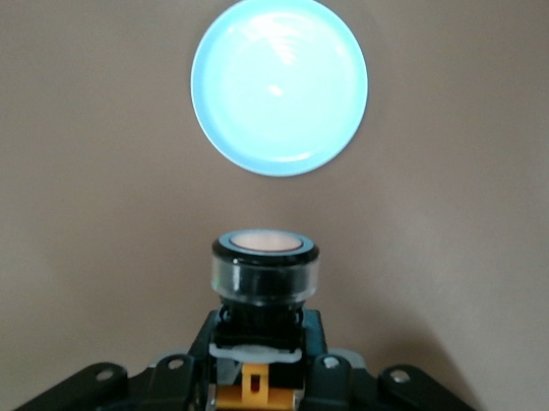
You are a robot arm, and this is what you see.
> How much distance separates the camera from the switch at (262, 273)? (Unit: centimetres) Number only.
11.8
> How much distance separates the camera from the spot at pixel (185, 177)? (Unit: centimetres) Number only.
46.1
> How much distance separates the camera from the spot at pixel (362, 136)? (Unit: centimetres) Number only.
43.6
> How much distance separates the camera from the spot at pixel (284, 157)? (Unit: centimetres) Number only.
44.1
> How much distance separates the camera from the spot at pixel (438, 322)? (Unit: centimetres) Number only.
48.9
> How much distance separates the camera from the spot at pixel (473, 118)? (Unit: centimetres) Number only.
42.3
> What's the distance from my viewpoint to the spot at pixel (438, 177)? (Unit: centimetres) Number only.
44.3
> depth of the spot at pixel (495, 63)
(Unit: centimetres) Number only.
40.7
